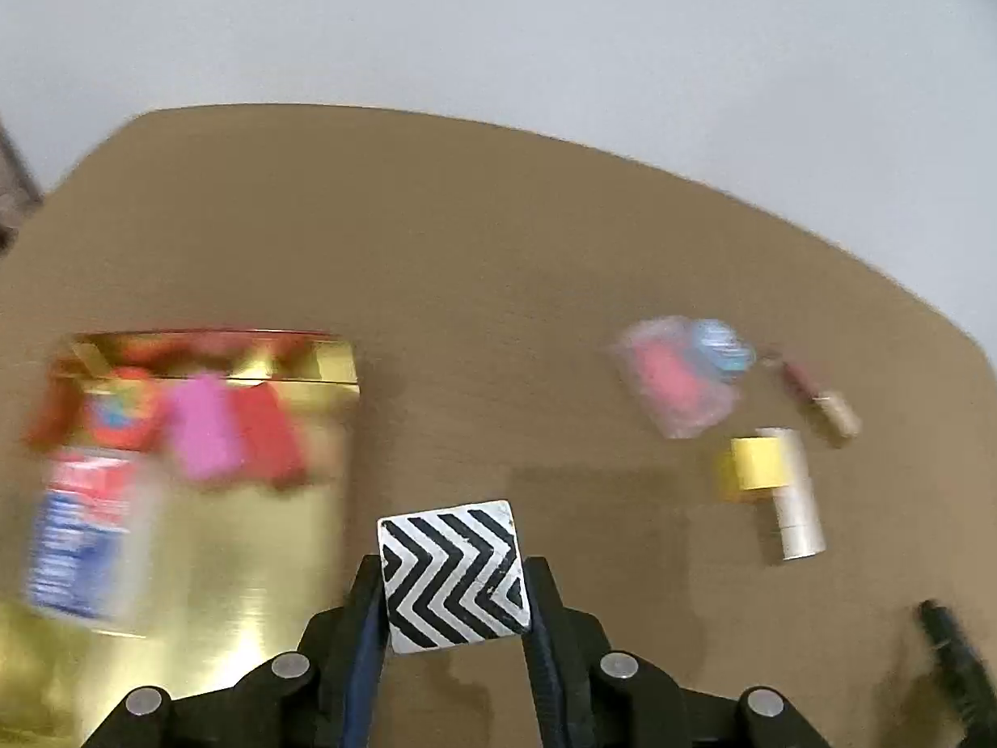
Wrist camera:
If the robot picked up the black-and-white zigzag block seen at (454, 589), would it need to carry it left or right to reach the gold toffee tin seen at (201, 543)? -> left
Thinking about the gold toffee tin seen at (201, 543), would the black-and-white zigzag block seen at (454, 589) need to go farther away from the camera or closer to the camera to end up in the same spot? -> farther
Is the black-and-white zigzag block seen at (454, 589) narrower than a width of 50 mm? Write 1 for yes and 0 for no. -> 1
